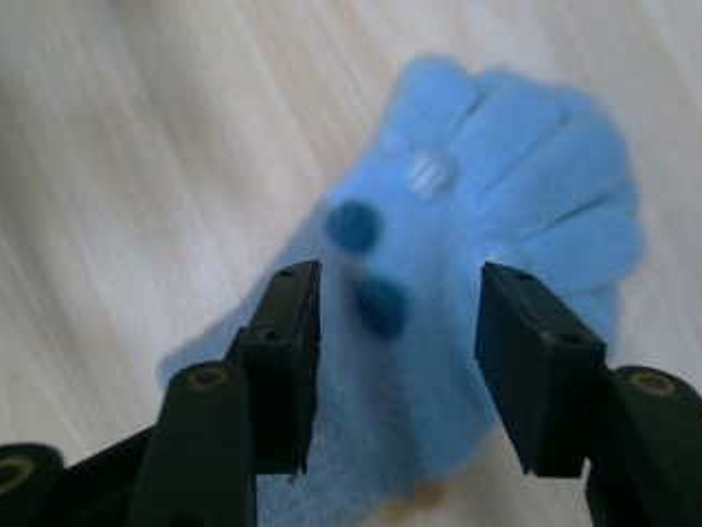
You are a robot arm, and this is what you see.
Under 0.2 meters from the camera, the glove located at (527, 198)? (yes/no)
yes
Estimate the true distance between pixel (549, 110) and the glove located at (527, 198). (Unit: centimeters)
The distance is about 2.8 centimeters.
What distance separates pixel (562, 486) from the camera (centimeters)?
I'd estimate 13.2 centimeters.
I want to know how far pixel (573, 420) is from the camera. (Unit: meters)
Somewhere near 0.065 meters.
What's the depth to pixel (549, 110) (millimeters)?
It's roughly 115 millimeters from the lens.
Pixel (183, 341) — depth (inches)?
Close to 5.8 inches.
